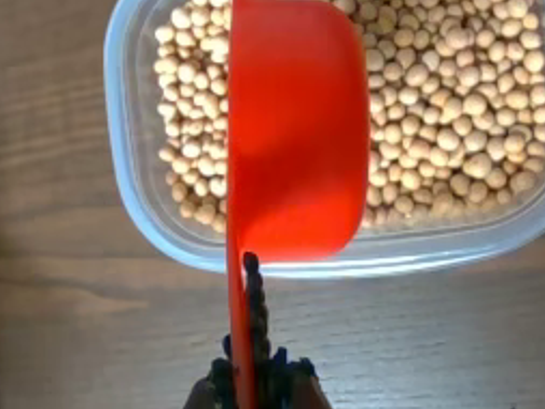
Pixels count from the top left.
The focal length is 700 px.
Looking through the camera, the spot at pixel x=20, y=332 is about 35.6cm away.
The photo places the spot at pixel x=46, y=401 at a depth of 35.5cm.
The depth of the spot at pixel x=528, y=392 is 28.5cm.
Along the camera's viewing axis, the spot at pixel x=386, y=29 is 23.5cm out.
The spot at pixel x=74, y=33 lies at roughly 33.3cm from the camera.
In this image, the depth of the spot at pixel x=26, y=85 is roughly 34.3cm.
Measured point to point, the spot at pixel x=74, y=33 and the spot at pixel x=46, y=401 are 18.6cm apart.
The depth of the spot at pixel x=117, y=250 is 33.5cm.
